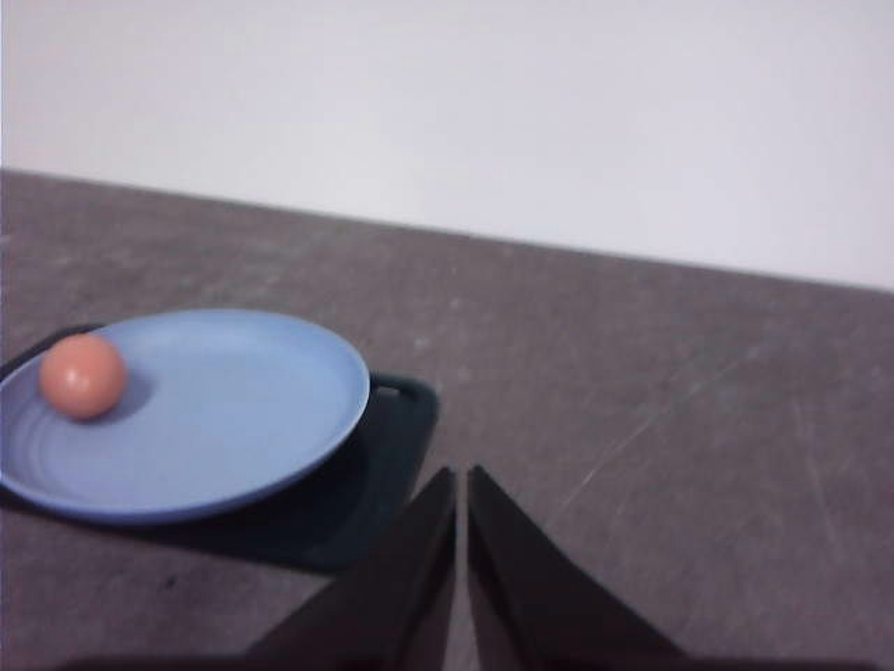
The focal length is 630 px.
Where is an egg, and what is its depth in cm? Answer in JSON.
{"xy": [81, 369], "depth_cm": 34.5}
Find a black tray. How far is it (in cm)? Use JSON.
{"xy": [317, 524], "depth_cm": 31.3}
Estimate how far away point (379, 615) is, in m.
0.072
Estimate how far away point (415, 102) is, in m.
0.686
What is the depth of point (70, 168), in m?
0.773
